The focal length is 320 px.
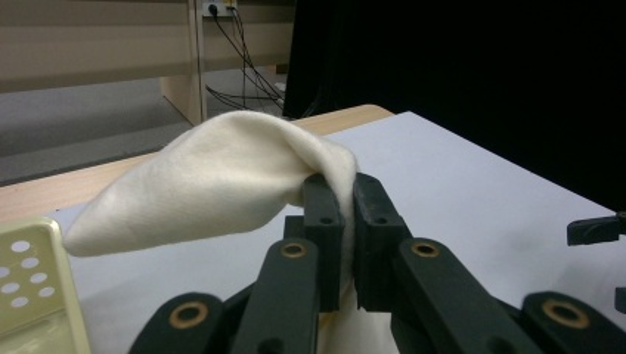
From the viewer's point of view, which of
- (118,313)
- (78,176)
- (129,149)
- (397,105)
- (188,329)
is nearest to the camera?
(188,329)

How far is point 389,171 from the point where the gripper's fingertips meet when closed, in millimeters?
370

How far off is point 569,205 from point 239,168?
52.6 cm

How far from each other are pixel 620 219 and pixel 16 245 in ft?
1.554

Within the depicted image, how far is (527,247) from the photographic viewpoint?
0.376 m

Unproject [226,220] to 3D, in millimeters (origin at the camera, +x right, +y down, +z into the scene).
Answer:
(-31, 15, 114)

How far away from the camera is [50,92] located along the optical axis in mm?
1990

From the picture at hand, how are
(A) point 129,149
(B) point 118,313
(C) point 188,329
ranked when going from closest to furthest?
(C) point 188,329 → (B) point 118,313 → (A) point 129,149

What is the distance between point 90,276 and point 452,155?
1.691ft

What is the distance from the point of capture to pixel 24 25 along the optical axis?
116.3 cm

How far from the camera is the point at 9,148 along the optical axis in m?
1.501

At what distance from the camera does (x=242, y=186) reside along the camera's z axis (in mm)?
112

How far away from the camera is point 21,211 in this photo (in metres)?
0.342

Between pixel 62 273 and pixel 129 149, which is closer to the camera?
pixel 62 273

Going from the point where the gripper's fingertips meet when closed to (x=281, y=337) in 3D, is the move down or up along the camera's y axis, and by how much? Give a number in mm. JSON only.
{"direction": "down", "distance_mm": 17}

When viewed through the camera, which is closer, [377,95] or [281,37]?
[377,95]

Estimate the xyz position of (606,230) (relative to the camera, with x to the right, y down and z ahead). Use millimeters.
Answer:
(267, 49, 289)

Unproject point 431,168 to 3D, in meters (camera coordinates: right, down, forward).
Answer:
(0.183, -0.013, 0.493)

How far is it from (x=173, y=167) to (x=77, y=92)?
2.479 m

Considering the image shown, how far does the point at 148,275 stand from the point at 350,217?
9.92 inches

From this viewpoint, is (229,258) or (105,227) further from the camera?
(229,258)

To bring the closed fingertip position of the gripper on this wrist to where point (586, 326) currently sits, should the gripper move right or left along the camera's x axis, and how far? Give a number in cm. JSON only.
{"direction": "right", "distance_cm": 3.5}

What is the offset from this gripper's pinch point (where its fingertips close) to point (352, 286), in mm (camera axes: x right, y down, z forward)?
(2, 24, -20)

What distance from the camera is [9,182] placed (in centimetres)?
132.9

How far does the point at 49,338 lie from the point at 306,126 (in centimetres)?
46.0

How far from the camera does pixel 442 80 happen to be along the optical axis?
1081 millimetres

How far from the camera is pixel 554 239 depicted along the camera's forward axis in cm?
39.2
